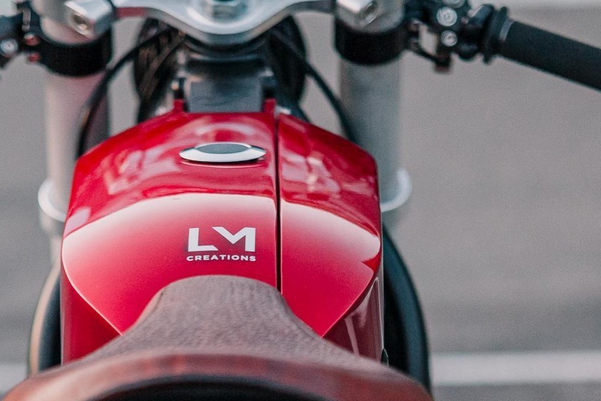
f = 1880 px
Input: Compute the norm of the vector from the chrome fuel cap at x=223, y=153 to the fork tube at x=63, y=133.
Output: About 0.33 metres.
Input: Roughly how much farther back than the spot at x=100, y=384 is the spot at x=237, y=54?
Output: My estimate is 0.46 metres.
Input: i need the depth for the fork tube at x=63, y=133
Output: Close to 1.76 metres.
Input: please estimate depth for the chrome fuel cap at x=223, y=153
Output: I'd say 1.47 metres.
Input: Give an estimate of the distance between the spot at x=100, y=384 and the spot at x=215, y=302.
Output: That's roughly 0.14 metres.
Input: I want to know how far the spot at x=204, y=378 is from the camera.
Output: Roughly 1.14 metres.
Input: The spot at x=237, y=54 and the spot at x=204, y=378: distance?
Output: Roughly 0.57 metres in a straight line.
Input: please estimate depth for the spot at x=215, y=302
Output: Around 1.27 metres.
